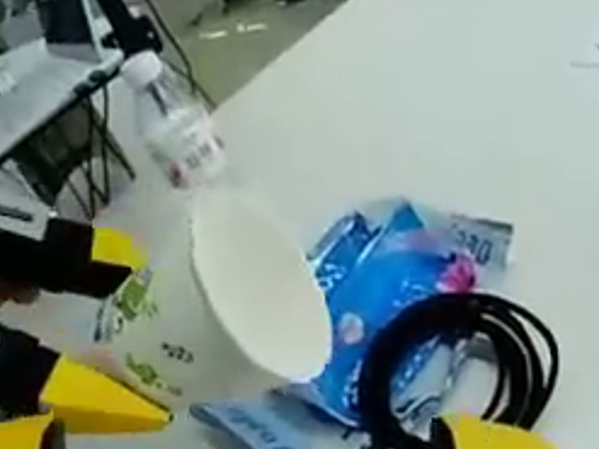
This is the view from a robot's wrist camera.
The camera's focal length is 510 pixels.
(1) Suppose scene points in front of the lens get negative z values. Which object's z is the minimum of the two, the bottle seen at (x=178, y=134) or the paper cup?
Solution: the bottle
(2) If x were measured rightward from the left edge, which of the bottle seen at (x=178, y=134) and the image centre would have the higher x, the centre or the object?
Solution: the centre
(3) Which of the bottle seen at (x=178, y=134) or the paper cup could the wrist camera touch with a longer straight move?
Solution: the bottle
